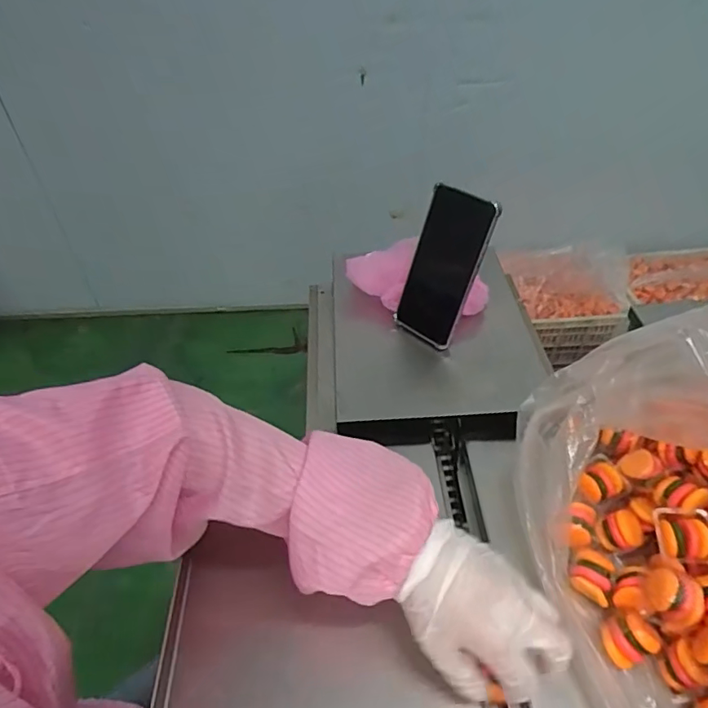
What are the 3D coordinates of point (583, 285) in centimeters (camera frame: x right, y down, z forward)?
(66.7, -20.0, 149.8)

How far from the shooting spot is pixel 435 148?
1.386m

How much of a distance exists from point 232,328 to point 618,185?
52.20 inches

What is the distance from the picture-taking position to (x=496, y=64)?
3.546 feet

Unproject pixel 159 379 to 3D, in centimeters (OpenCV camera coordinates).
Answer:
(-13.7, 1.8, 36.4)

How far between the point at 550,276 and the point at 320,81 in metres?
0.807

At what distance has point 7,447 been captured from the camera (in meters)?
0.273

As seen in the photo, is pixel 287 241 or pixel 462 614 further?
pixel 287 241

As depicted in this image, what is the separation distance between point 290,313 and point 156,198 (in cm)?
63.0

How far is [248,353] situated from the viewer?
1.780 metres

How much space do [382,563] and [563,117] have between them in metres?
1.290

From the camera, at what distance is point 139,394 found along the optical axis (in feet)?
1.128

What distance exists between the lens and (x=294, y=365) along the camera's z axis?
1.731 meters

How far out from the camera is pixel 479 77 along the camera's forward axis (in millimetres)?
1127

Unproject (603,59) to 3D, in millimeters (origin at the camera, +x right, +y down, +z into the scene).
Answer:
(536, -635, 1110)

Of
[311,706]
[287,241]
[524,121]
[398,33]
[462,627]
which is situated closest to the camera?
[462,627]

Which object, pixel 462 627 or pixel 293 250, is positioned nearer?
pixel 462 627

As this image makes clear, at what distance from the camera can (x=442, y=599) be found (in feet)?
1.068

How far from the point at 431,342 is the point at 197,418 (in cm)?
30.9

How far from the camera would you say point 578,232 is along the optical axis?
1.684m

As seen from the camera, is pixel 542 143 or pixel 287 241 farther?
pixel 287 241

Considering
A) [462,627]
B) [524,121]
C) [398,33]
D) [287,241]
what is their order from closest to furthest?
[462,627], [398,33], [524,121], [287,241]

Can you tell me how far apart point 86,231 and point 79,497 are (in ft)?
4.647
